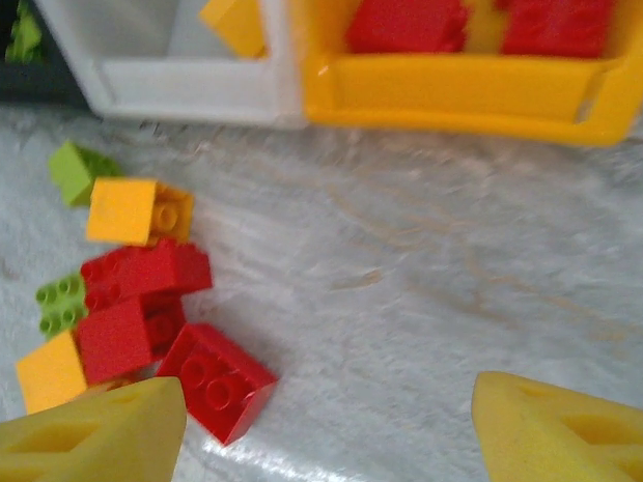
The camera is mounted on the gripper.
> Which is the more distant of the red brick at pixel (x=214, y=380) and the surface at (x=416, y=57)?
the red brick at pixel (x=214, y=380)
> Which is the far one, the surface at (x=424, y=149) or the surface at (x=421, y=92)?
the surface at (x=424, y=149)
> camera to the surface at (x=333, y=359) distance pls
18.8 centimetres
> The surface at (x=74, y=348) — depth?
19.5 centimetres
> Along the viewing direction, how far away is the surface at (x=199, y=118)?
19.5 centimetres
> Measure the straight-line distance from the red brick at pixel (x=214, y=380) to the surface at (x=333, y=359).
5.4 centimetres
> Depth reading at the surface at (x=371, y=140)?
19.7 centimetres
> Now find how far the surface at (x=371, y=140) is from the surface at (x=416, y=57).
5.4 centimetres
